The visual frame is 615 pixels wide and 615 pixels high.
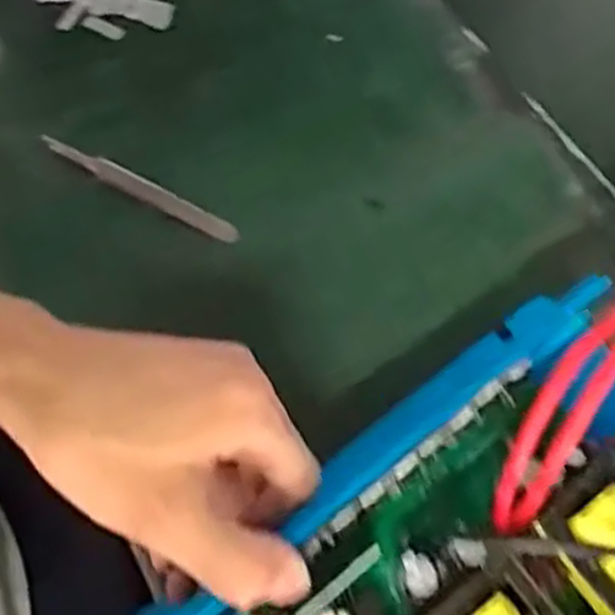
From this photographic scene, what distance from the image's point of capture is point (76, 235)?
0.425 meters

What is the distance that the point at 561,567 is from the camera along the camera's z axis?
314mm

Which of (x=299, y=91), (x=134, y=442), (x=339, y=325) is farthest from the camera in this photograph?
(x=299, y=91)

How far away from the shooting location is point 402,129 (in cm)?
42.5

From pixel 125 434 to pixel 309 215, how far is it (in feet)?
0.563

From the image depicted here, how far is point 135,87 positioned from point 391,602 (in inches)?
11.27

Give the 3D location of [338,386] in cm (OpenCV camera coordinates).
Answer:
(1.4, 3.5, 38.6)

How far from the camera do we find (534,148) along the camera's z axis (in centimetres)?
41.2

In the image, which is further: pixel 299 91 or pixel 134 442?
pixel 299 91

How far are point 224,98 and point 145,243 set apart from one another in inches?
3.70

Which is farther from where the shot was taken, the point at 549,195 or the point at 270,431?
the point at 549,195

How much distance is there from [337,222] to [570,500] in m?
0.167

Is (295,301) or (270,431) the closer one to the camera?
(270,431)

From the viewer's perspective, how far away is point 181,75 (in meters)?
0.440

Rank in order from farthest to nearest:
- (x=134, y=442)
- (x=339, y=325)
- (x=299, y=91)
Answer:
(x=299, y=91), (x=339, y=325), (x=134, y=442)

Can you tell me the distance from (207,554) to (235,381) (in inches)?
2.20

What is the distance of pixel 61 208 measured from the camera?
0.428 meters

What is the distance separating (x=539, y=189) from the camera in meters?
0.403

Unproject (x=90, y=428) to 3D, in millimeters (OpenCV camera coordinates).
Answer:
(-74, 40, 282)

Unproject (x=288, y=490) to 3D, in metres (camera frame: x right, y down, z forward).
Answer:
(-0.007, 0.065, 0.311)

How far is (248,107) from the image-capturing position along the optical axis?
437mm

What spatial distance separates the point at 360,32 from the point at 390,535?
0.874 ft

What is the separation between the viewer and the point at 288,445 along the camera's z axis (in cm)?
30.9
